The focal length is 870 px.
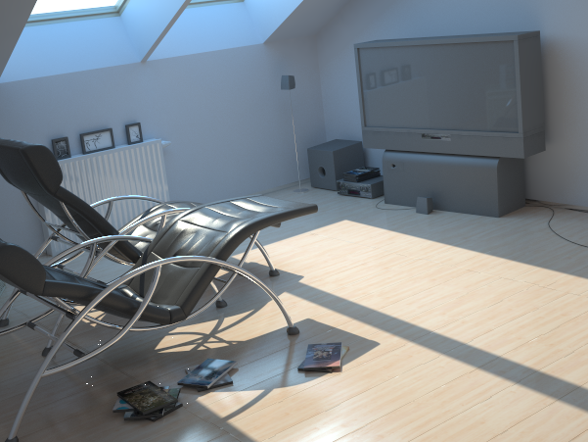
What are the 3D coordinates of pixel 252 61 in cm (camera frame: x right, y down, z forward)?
(-41, -158, 853)

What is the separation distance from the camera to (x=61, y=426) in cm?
428

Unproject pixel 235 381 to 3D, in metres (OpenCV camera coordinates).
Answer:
(-0.31, 0.84, 4.57)

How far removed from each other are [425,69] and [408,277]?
86.3 inches

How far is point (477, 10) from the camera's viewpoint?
23.9 ft

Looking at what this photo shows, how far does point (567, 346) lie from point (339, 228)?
2.96m

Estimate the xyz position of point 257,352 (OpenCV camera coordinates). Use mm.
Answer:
(-204, 737, 4910)

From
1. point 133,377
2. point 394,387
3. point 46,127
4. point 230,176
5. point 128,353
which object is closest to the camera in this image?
point 394,387

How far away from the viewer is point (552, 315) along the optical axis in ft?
16.3

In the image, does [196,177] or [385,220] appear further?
[196,177]

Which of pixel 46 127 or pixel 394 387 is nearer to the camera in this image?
pixel 394 387

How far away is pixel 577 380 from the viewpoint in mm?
4165

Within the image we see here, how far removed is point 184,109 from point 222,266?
12.1 feet

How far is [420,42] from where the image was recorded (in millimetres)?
7208

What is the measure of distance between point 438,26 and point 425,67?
61cm

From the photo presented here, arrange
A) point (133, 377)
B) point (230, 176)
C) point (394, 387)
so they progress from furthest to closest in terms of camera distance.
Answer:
point (230, 176)
point (133, 377)
point (394, 387)

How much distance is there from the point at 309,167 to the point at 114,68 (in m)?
2.27

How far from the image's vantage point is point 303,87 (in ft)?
29.4

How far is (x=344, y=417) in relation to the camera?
13.3 ft

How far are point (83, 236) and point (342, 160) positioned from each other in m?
3.77

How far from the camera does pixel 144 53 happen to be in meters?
7.68

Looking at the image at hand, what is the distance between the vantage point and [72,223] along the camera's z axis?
529 centimetres

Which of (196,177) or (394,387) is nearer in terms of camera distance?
(394,387)
